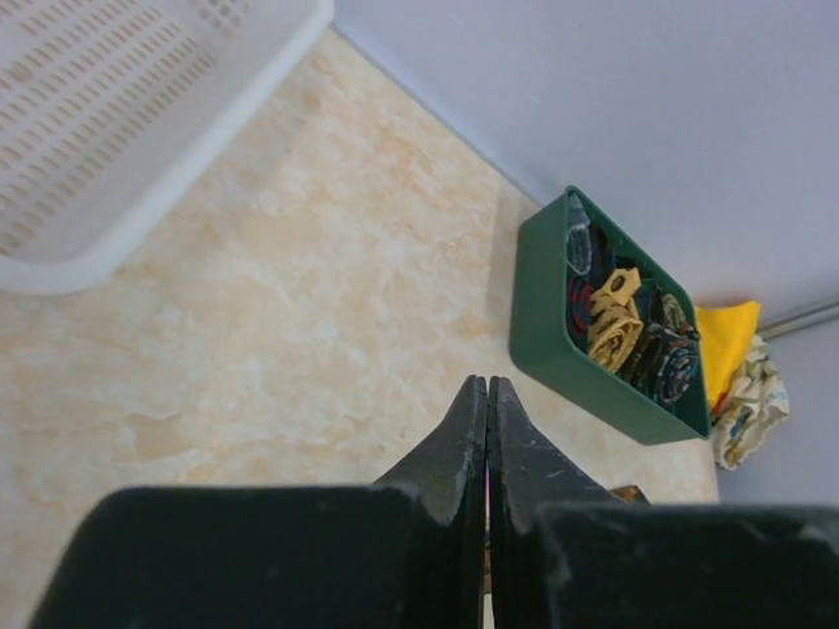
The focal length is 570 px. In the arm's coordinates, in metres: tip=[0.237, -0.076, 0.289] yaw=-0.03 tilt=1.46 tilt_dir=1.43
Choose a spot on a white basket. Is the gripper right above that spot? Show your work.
White basket: at (93, 95)
Going straight down, the gripper lands at: (137, 527)
Offset right in the picture ≈ -0.111 m
Offset up in the picture ≈ 0.264 m
Picture right, in the arm's axes = (cos(yaw), sin(yaw)) = (cos(-0.03), sin(-0.03)) = (1.000, -0.030)
Picture up, in the arm's axes = (-sin(yaw), cos(yaw)) = (0.030, 1.000)
Move = offset right × picture right + offset up × picture up = -0.111 × (1.000, -0.030) + 0.264 × (0.030, 1.000) = (-0.103, 0.267) m
New position = tip + move = (0.237, -0.076) + (-0.103, 0.267) = (0.134, 0.191) m
Distance to move = √((-0.103)² + 0.267²) = 0.286 m
Lined up (within 0.02 m)? 0.286 ≥ 0.02, so no
